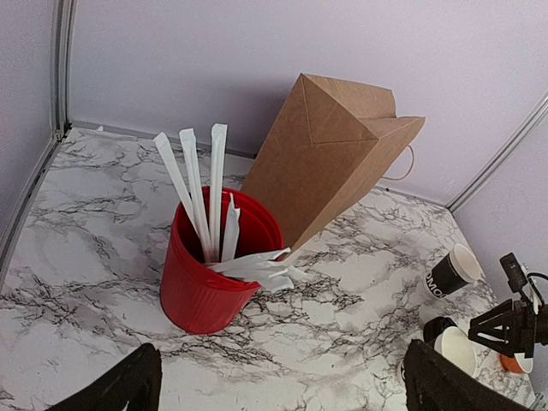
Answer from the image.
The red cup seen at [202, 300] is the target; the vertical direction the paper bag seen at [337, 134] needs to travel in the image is down.
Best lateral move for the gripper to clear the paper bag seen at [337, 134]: left.
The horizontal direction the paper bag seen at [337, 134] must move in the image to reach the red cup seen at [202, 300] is left.
